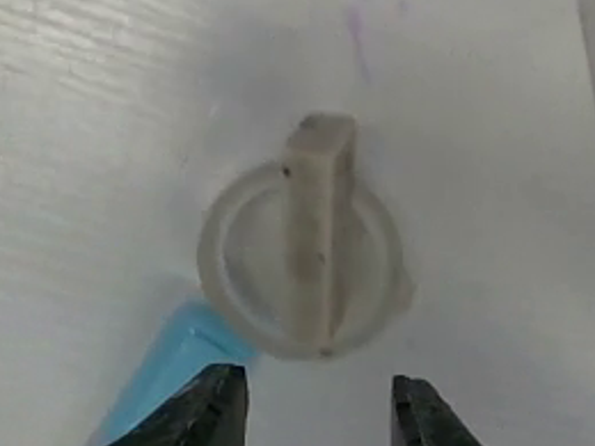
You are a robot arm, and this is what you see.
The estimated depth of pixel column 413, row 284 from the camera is 24 centimetres.
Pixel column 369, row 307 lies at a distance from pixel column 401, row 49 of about 7 centimetres.
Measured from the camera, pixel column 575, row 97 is 24 centimetres away.
